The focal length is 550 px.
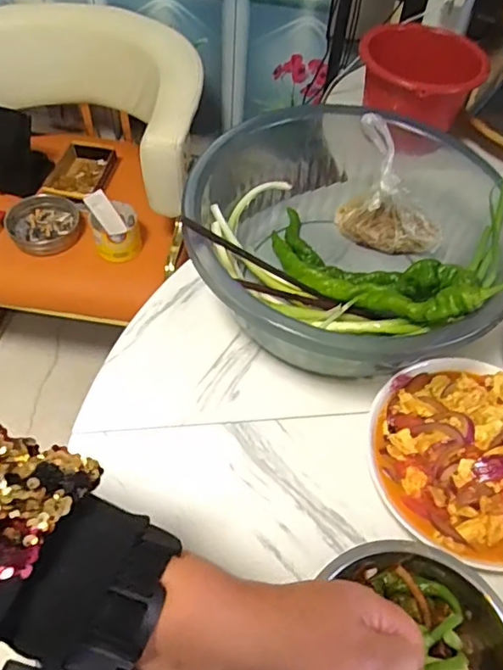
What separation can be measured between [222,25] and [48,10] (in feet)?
1.177

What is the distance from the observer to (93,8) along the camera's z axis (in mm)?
1132

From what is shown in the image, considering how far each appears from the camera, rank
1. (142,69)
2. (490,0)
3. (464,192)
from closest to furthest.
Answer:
1. (464,192)
2. (490,0)
3. (142,69)

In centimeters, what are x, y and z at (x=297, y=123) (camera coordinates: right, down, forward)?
(5.3, -24.6, 64.7)

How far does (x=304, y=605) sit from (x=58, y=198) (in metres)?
1.054

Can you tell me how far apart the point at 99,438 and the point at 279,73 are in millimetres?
944

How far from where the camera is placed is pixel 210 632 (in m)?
0.265

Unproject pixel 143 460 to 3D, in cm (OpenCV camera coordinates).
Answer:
(-10.1, 11.8, 52.0)

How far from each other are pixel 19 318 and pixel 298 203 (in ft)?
3.504

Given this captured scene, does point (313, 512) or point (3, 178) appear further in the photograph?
point (3, 178)

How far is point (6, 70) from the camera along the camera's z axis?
1.115m

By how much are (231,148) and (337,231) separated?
0.570 ft

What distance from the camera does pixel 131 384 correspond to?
573 millimetres

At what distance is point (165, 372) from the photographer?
1.907ft

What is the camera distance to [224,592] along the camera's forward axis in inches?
10.88

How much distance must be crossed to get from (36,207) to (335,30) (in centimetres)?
67.4

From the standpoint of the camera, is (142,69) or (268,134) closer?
(268,134)

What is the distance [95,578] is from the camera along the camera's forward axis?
25.9 centimetres

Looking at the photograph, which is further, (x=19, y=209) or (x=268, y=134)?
(x=19, y=209)

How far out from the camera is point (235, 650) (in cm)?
26.4

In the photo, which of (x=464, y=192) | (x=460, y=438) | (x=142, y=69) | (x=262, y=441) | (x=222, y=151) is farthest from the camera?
(x=142, y=69)

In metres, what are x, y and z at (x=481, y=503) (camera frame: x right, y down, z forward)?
(0.196, 0.144, 0.468)

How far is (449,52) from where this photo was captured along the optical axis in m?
0.812
